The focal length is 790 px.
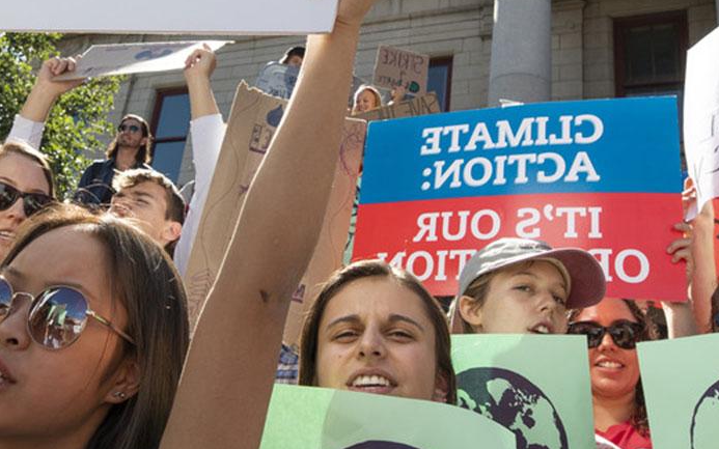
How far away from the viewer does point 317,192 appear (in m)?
1.40

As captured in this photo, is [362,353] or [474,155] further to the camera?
[474,155]

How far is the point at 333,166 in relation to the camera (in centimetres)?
145

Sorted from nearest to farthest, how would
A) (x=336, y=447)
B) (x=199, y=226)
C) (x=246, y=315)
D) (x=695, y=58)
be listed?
(x=246, y=315) < (x=336, y=447) < (x=199, y=226) < (x=695, y=58)

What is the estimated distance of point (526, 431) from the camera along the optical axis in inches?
81.9

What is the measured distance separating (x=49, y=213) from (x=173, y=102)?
15422 millimetres

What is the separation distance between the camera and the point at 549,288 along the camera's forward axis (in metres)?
2.98

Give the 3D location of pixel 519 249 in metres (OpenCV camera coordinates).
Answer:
(0.62, 0.09, 3.03)

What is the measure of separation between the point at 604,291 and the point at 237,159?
6.08 feet

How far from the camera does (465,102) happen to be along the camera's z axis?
13.8 metres

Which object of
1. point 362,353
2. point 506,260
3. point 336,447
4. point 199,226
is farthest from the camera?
point 199,226

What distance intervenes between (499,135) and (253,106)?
1.31 meters

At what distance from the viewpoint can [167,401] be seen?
1.62m

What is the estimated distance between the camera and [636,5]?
45.3 ft

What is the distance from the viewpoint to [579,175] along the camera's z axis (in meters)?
3.90

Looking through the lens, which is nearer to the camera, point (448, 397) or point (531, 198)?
point (448, 397)

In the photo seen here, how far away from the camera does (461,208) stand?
4072 millimetres

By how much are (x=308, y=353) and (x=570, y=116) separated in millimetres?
2378

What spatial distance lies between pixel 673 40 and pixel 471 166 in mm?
11028

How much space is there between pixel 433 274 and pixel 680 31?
454 inches

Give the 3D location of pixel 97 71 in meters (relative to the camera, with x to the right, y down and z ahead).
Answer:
(-1.75, -1.04, 5.29)

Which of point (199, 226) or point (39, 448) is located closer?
point (39, 448)

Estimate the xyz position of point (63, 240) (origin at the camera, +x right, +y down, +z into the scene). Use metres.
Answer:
(-0.61, 0.03, 1.66)
